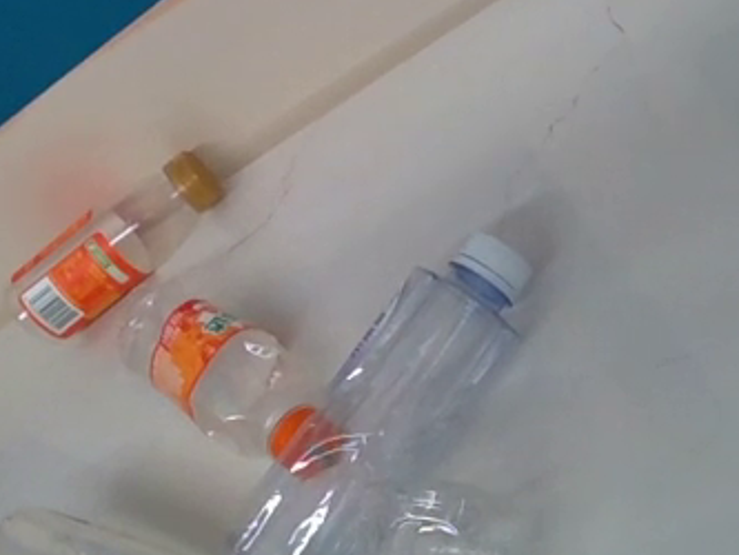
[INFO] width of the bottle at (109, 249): 2.2 in.
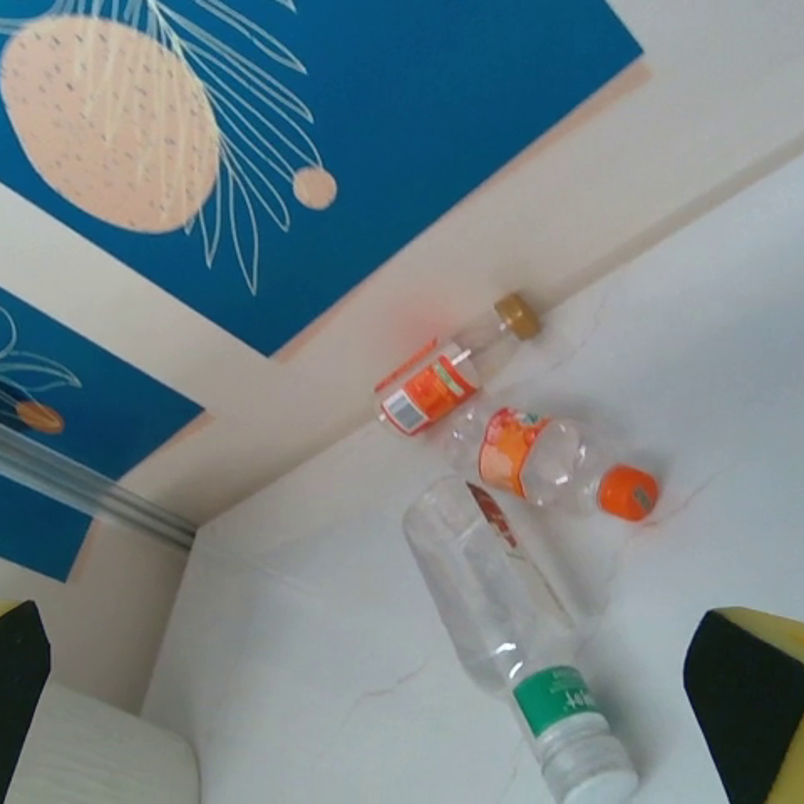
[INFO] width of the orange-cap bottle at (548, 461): 2.2 in.
